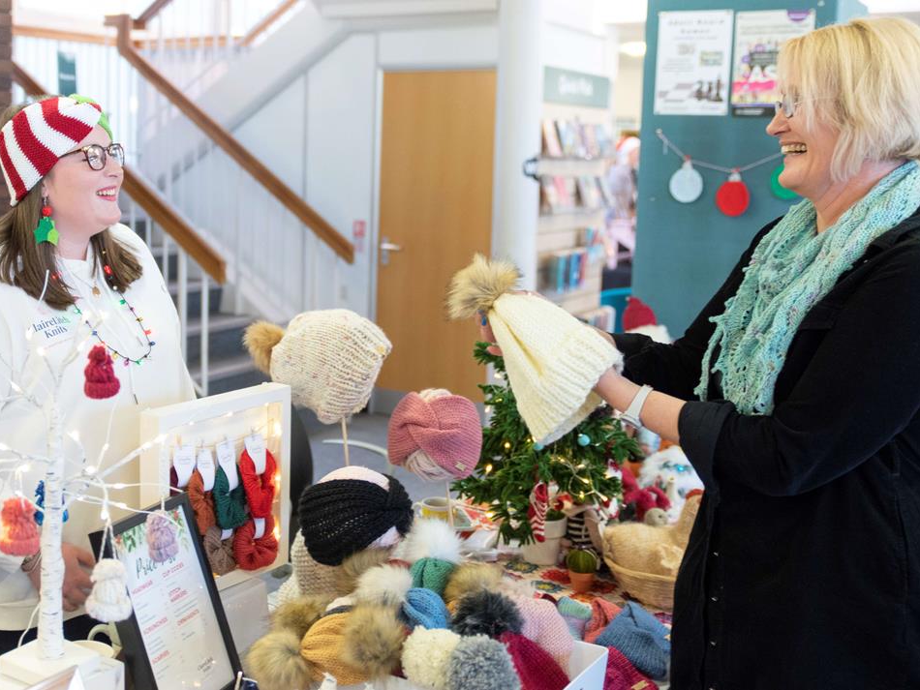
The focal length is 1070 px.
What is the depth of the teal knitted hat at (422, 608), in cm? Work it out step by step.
Opposite edges: (401, 610), (448, 610)
Real size: about 6.1 cm
Size in the image = 448 - 401 = 47 px
Distance = focal length * real size / size in the image = 1070 * 6.1 / 47 = 138.9 cm
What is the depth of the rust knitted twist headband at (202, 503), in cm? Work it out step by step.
Opposite edges: (194, 469), (213, 527)
Real size: about 9.0 cm
Size in the image = sqrt((213 - 194)^2 + (527 - 469)^2) = 61 px
Distance = focal length * real size / size in the image = 1070 * 9.0 / 61 = 157.9 cm
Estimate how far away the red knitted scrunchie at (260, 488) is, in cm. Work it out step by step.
Opposite edges: (267, 451), (267, 518)
Real size: about 10.5 cm
Size in the image = 518 - 451 = 67 px
Distance = focal length * real size / size in the image = 1070 * 10.5 / 67 = 167.7 cm
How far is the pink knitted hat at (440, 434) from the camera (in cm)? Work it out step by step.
Opposite edges: (387, 434), (482, 434)
Real size: about 16.9 cm
Size in the image = 482 - 387 = 95 px
Distance = focal length * real size / size in the image = 1070 * 16.9 / 95 = 190.3 cm
